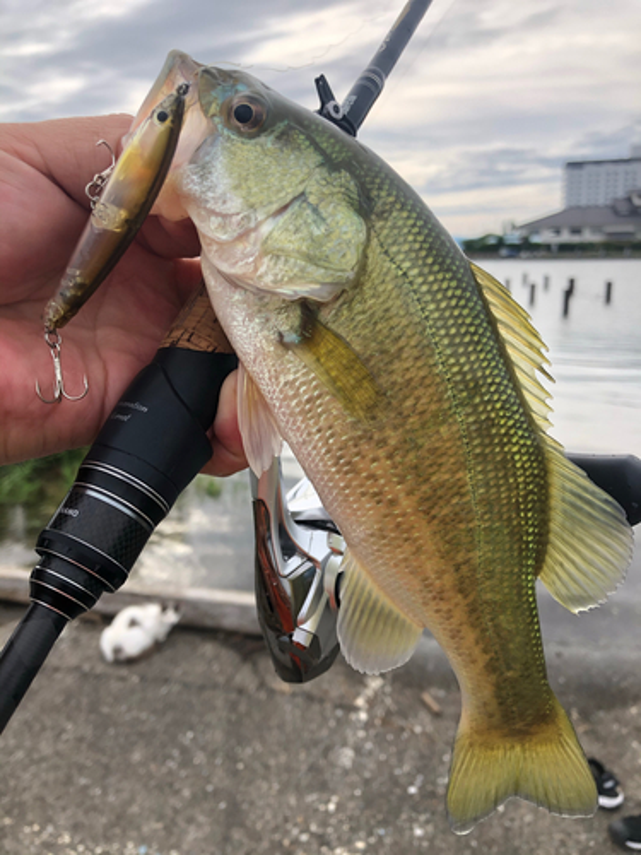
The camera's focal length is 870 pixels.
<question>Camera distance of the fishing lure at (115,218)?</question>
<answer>approximately 23.0 centimeters</answer>
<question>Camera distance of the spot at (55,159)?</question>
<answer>approximately 31.8 centimeters</answer>
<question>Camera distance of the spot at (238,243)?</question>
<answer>approximately 25.6 centimeters</answer>
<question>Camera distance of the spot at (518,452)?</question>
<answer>approximately 26.9 centimeters</answer>
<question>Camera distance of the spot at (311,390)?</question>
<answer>approximately 25.9 centimeters</answer>
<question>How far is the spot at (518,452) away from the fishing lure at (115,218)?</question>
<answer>approximately 13.8 centimeters</answer>
